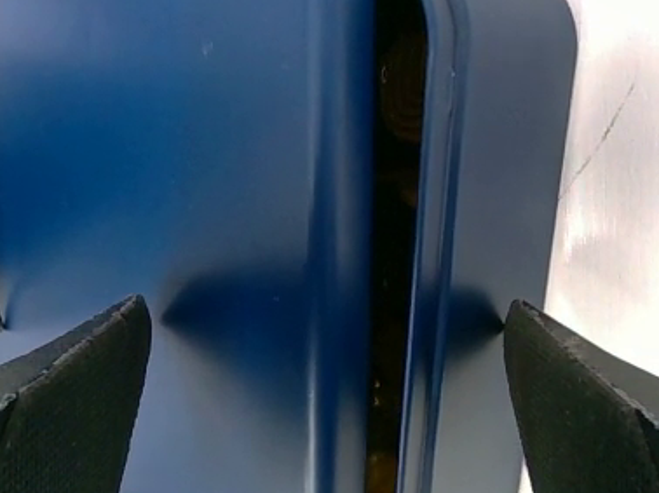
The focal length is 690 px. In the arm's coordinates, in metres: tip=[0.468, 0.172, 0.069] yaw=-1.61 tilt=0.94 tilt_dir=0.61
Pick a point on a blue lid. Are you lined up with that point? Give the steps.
Blue lid: pixel (157, 58)
Spot straight below the gripper: (324, 318)
Error right in the picture: about -0.027 m
Error up in the picture: about 0.055 m
Picture right, in the arm's axes = (cos(yaw), sin(yaw)) = (cos(-1.61), sin(-1.61)) = (-0.039, -0.999)
Picture up, in the arm's axes = (-sin(yaw), cos(yaw)) = (0.999, -0.039)
Move = error right * picture right + error up * picture up = -0.027 * (-0.039, -0.999) + 0.055 * (0.999, -0.039) = (0.056, 0.025) m
Goal = tip + move = (0.468, 0.172) + (0.056, 0.025) = (0.524, 0.197) m
Distance to move = sqrt(0.056^2 + 0.025^2) = 0.061 m
Lined up (within 0.02 m)? 0.061 >= 0.02, so no
